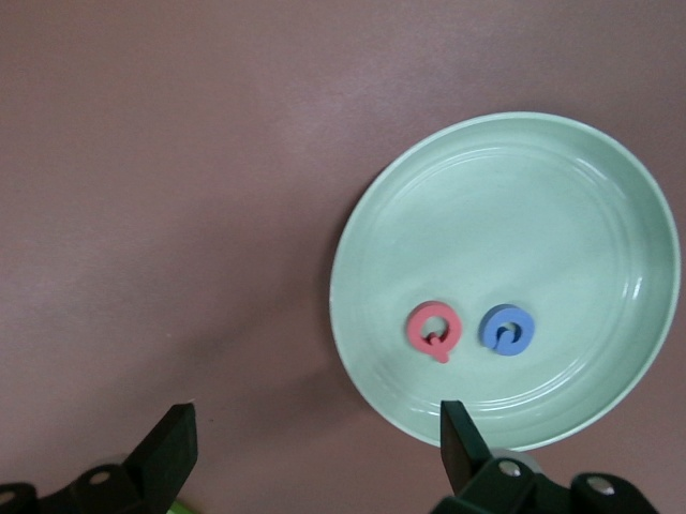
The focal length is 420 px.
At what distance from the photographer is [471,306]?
25.6 cm

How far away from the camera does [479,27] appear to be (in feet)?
0.745

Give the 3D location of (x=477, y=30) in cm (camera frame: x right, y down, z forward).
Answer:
(7.3, -12.6, 22.7)

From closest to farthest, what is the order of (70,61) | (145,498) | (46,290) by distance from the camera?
(145,498) → (70,61) → (46,290)

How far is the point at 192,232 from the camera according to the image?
0.798ft

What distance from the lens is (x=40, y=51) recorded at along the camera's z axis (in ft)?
0.723

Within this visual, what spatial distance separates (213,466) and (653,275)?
0.982ft

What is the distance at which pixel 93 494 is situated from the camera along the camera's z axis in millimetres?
97

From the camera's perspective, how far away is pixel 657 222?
0.230 metres

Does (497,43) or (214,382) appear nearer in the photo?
(497,43)

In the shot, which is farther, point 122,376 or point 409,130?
point 122,376

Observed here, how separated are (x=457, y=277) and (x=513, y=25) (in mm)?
145

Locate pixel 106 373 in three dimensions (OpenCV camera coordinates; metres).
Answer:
(-0.150, 0.072, 0.258)

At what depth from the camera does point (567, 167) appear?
9.31 inches

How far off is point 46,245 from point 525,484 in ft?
0.879

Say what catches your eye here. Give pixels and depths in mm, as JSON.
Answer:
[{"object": "pale green plate", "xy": [504, 280], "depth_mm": 253}, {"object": "blue letter", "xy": [506, 330], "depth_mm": 253}]

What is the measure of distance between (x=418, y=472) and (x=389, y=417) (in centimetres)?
7.0

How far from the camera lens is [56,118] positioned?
227 millimetres
